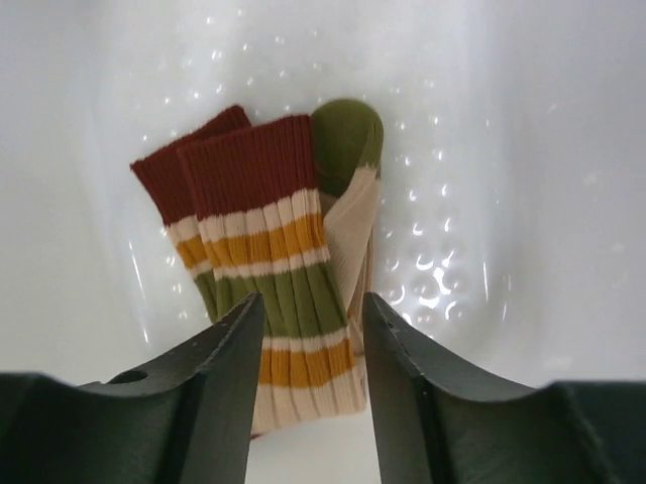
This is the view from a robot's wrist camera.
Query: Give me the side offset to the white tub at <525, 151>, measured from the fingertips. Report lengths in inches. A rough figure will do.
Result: right 4
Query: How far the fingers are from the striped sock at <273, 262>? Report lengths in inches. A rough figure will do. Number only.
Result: 2
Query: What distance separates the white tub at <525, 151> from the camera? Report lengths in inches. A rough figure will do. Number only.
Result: 8
